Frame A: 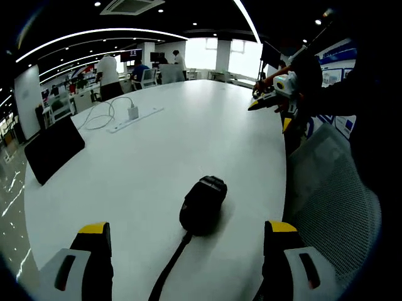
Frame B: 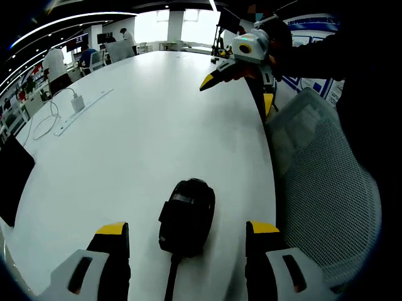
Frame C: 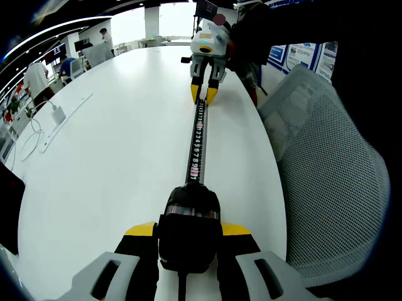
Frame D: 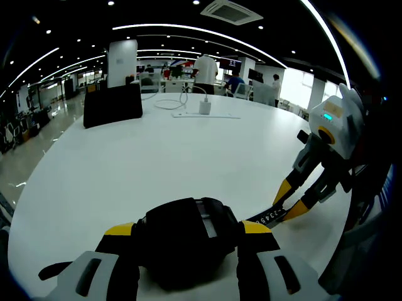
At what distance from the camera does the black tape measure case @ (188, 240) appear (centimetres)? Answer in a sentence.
As far as I can tell, the black tape measure case @ (188, 240) is 6.4 centimetres from the camera.

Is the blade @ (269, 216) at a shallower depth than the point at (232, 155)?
yes

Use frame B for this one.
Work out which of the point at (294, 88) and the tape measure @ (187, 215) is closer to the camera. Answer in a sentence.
In the comparison between the point at (294, 88) and the tape measure @ (187, 215), the closer to the camera is the tape measure @ (187, 215).

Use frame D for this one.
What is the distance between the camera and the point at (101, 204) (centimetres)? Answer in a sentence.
As far as I can tell, the point at (101, 204) is 15.5 centimetres from the camera.

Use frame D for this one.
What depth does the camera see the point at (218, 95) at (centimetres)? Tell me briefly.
The camera depth at the point at (218, 95) is 324.6 centimetres.

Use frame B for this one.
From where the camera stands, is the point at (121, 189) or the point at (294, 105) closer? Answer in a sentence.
Depth-wise, of the point at (121, 189) and the point at (294, 105), the nearer is the point at (121, 189).

